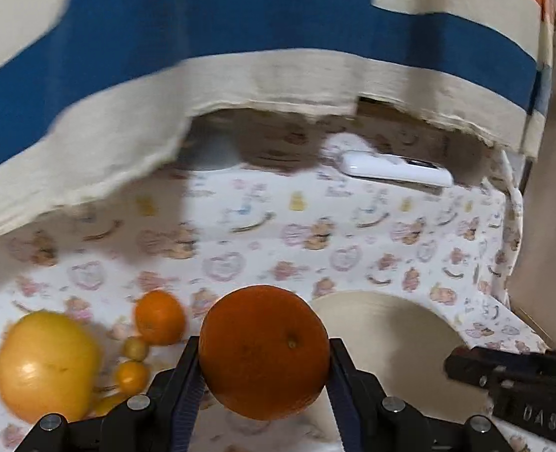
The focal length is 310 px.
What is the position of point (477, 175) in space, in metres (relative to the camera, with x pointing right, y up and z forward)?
(0.284, 0.080, 0.369)

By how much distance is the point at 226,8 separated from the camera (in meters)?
0.168

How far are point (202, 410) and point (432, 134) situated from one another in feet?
1.554

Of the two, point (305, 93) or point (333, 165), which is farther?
point (333, 165)

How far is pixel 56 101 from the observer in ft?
0.380

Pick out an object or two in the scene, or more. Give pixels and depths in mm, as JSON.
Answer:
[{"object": "cream plate", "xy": [389, 326], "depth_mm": 297}, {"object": "big yellow fruit", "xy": [47, 371], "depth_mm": 132}]

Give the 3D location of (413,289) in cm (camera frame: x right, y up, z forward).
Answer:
(18.3, -8.1, 37.7)

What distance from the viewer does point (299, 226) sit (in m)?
0.291

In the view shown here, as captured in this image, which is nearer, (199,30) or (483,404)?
(199,30)

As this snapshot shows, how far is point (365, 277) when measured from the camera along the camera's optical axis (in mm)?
352

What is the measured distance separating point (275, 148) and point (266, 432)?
0.928 ft

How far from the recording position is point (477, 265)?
397 mm

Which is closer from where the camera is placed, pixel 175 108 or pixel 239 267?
pixel 175 108

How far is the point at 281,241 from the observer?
0.294m

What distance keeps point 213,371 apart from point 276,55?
0.188 meters

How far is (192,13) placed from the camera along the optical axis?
15.6cm

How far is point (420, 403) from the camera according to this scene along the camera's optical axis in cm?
21.5
